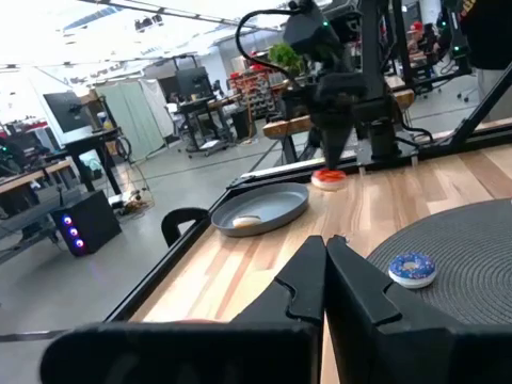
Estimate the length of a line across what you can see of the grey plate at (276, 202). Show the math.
Real size ≈ 19.7 cm
Opposite edges: (214, 226), (308, 194)
Size in pixels = √((308 - 214)² + (226 - 194)²) = 99 px
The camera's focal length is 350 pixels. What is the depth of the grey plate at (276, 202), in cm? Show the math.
Distance from the camera = focal length · real size / size in pixels = 350 · 19.7 / 99 = 69.6 cm
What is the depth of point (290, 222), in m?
0.628
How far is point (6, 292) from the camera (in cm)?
291.2
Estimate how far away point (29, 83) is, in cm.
433.9
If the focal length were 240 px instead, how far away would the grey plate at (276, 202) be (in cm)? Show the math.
Distance from the camera = focal length · real size / size in pixels = 240 · 19.7 / 99 = 47.8 cm
